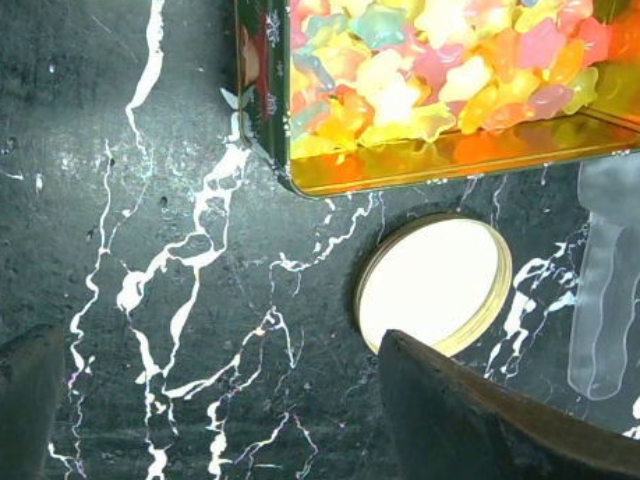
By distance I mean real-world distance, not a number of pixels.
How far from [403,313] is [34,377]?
230 millimetres

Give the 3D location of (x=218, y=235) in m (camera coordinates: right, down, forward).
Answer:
(-0.046, -0.002, 0.266)

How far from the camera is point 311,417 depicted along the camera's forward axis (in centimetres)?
33.7

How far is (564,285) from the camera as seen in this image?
36.5 centimetres

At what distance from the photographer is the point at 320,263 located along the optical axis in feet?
0.964

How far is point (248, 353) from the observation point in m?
0.301

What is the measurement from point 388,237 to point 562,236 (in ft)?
0.355

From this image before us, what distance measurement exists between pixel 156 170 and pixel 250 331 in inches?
3.79

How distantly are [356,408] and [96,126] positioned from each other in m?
0.214

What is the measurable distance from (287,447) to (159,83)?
0.707 feet

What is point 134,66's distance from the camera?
222 millimetres

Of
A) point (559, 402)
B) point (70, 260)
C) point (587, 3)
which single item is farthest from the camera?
point (559, 402)

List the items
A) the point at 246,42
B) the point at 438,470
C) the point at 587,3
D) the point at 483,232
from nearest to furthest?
the point at 438,470 < the point at 246,42 < the point at 587,3 < the point at 483,232

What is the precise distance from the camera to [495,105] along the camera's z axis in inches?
10.79

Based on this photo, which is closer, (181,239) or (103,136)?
(103,136)

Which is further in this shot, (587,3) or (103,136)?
(587,3)

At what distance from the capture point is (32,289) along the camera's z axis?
0.794 feet

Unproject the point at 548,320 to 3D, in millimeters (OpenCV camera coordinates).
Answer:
(132, 47, 374)

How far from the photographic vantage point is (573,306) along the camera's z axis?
37.7cm

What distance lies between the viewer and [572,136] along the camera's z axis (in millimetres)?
270

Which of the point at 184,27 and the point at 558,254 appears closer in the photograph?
the point at 184,27

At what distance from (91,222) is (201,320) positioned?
0.073m

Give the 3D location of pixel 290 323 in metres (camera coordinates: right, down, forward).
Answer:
(-0.015, 0.042, 0.302)
